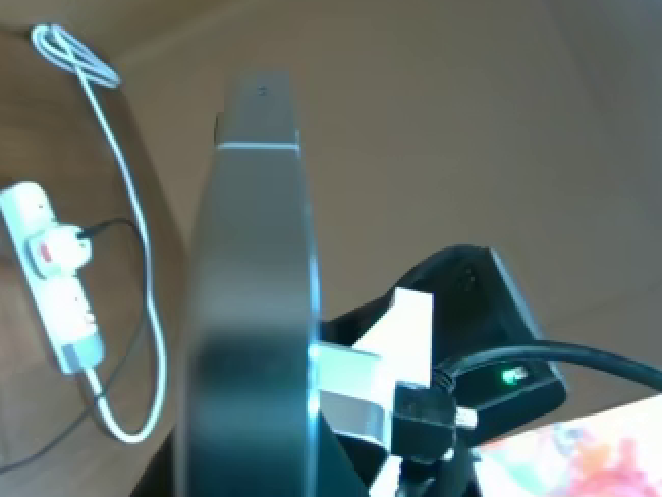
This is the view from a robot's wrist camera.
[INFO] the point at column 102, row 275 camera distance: 31 in
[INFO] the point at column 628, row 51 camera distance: 36 in
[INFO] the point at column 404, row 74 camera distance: 38 in
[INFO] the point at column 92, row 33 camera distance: 36 in
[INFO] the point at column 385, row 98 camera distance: 38 in
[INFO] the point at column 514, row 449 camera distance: 98 in
